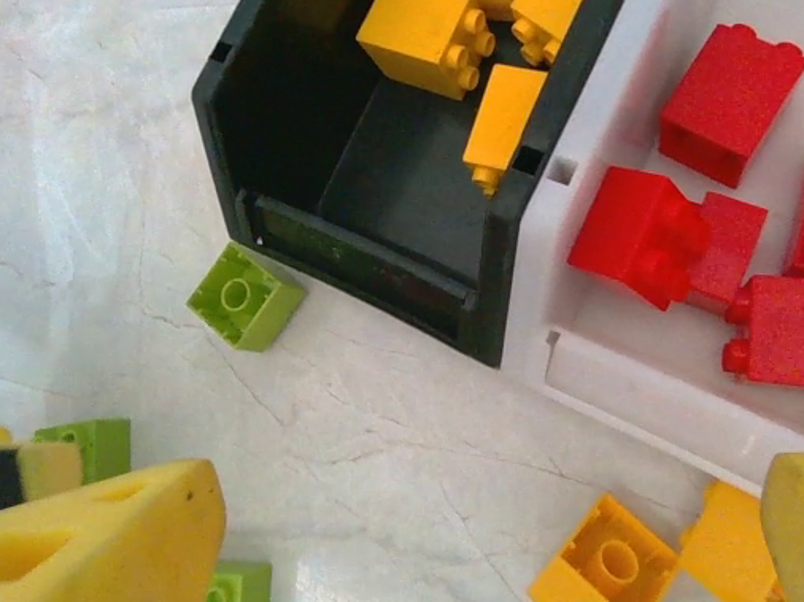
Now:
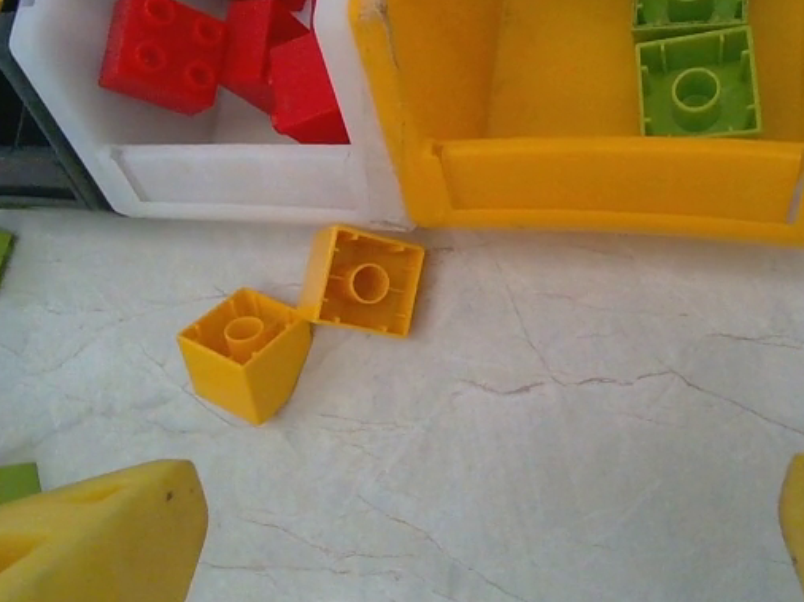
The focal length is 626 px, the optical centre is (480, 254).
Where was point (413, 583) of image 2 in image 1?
out of view
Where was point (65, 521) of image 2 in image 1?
on the gripper
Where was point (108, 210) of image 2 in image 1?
[484, 363]
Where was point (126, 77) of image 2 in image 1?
[624, 282]
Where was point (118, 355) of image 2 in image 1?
[410, 483]
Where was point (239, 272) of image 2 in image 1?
[586, 457]
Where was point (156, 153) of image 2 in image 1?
[607, 358]
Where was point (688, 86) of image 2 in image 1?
out of view
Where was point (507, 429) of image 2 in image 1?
out of view
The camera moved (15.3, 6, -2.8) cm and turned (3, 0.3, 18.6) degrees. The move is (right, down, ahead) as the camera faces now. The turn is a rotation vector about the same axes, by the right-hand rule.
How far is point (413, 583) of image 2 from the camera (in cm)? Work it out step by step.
In image 1: out of view, so can't triangulate
Depth ≈ 19.9 cm
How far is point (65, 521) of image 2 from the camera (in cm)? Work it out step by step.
In image 1: it moves with the camera, so can't triangulate
Depth ≈ 7.1 cm
